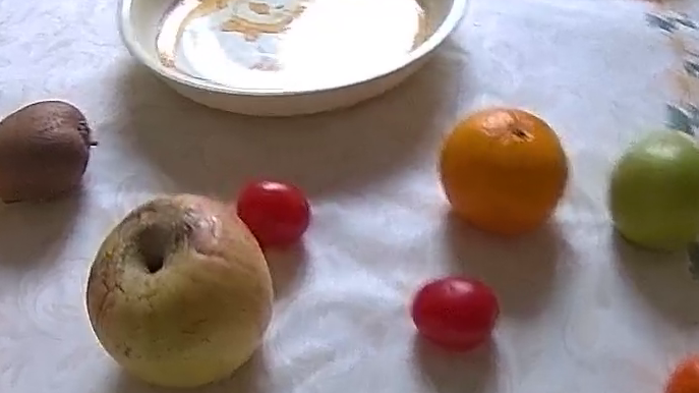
comparing the green fruit at 661,189 and the red tomato at 452,313, the one that's actually smaller is the red tomato.
In image terms, the vertical direction the plate at 299,9 must move to reach the red tomato at 452,313 is down.
toward the plate at 299,9, the camera-relative depth direction for the red tomato at 452,313: farther
The horizontal direction the red tomato at 452,313 must move in the image to reach the green fruit at 661,189 is right.
To reach the plate at 299,9, the green fruit at 661,189 would have to move horizontally in the image, toward the left.
The vertical direction in the picture that takes the green fruit at 661,189 to the red tomato at 452,313 is down.
